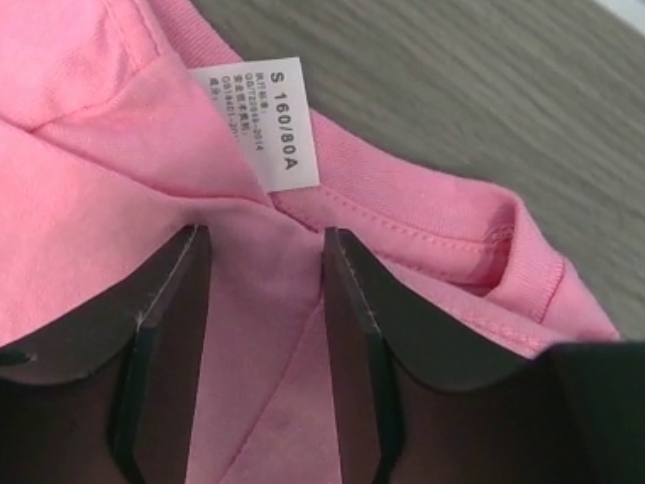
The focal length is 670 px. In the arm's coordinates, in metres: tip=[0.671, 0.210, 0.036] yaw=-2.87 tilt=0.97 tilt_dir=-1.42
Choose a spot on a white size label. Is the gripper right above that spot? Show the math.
White size label: pixel (258, 122)
Where the gripper would land: (260, 243)
Error right in the picture ≈ 0.000 m
Error up in the picture ≈ 0.028 m
Picture right, in the arm's axes = (cos(yaw), sin(yaw)) = (cos(-2.87), sin(-2.87)) = (-0.963, -0.268)
Picture up, in the arm's axes = (-sin(yaw), cos(yaw)) = (0.268, -0.963)
Move = error right × picture right + error up × picture up = 0.000 × (-0.963, -0.268) + 0.028 × (0.268, -0.963) = (0.008, -0.027) m
Goal = tip + move = (0.671, 0.210) + (0.008, -0.027) = (0.679, 0.183) m
Distance to move = √(0.008² + (-0.027)²) = 0.028 m
Lined up (within 0.02 m)? 0.028 ≥ 0.02, so no
